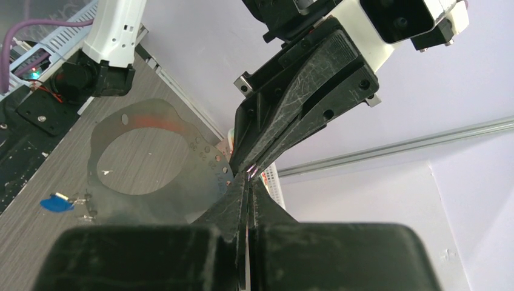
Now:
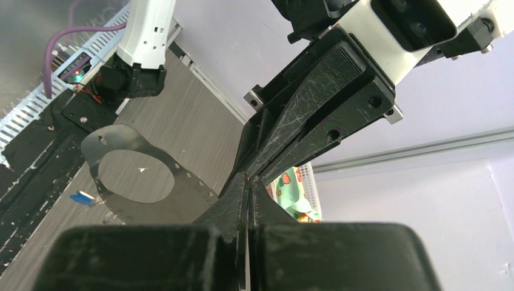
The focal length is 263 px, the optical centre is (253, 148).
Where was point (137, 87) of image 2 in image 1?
[104, 85]
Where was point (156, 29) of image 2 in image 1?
[125, 27]
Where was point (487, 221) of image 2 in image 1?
[430, 214]
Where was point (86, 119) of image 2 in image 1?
[44, 118]
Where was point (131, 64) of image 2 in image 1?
[98, 61]
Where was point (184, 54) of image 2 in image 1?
[150, 57]
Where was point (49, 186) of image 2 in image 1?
[2, 189]
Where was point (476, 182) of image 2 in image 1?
[420, 180]
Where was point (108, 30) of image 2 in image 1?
[72, 25]
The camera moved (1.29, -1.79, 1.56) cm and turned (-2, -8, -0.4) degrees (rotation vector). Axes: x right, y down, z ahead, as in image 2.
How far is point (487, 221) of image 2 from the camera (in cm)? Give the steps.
Same point in image 1: (430, 214)
Lens distortion: small
Corrected for the turn = (430, 214) rotated by (2, 8, 0.4) degrees = (487, 213)
Disparity in y = 213 - 221 = -8 px, too small to triangulate
Depth by eye ~ 67.2 cm
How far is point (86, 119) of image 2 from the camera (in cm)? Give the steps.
Same point in image 1: (44, 118)
Lens distortion: small
Corrected for the turn = (44, 118) rotated by (2, 8, 0.4) degrees = (98, 111)
Disparity in x = 98 - 86 = 12 px
Pixels from centre = 98 - 253 = -155 px
Depth = (focal length * move right - pixels from centre * move ahead) / disparity = (263 * 1.29 - (-155) * 1.56) / 12 = (339.27 - (-241.8)) / 12 = 581.07 / 12 = 48.4 cm
